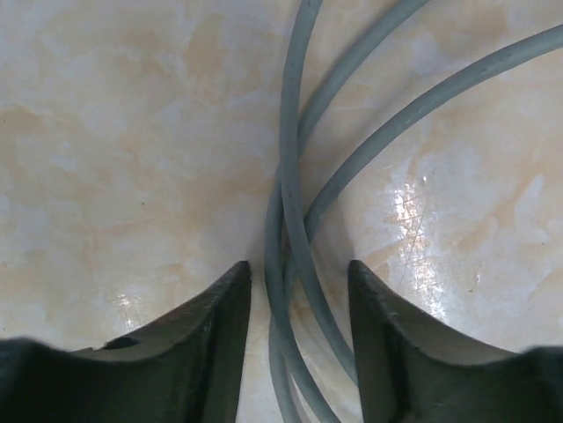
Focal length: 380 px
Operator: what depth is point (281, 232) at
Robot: 150 mm
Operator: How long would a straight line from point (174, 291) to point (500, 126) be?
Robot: 142 mm
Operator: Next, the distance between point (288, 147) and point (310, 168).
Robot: 12 mm
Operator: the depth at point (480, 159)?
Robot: 138 mm
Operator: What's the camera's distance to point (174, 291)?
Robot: 158 mm
